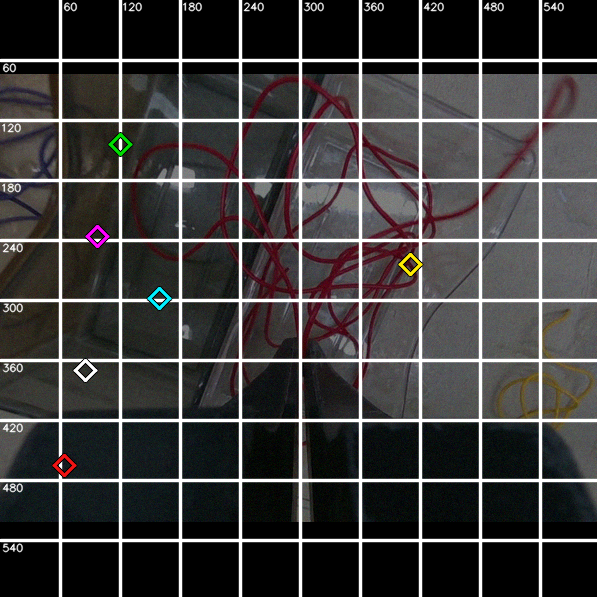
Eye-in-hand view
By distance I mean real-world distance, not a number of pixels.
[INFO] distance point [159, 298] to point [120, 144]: 7.7 centimetres
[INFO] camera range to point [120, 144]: 17.6 centimetres
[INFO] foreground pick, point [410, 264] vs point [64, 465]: point [64, 465]
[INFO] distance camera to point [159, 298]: 19.4 centimetres
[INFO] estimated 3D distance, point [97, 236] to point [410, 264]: 16.3 centimetres
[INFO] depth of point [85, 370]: 17.3 centimetres
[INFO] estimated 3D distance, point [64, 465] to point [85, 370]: 16.7 centimetres
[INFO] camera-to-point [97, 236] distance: 18.4 centimetres
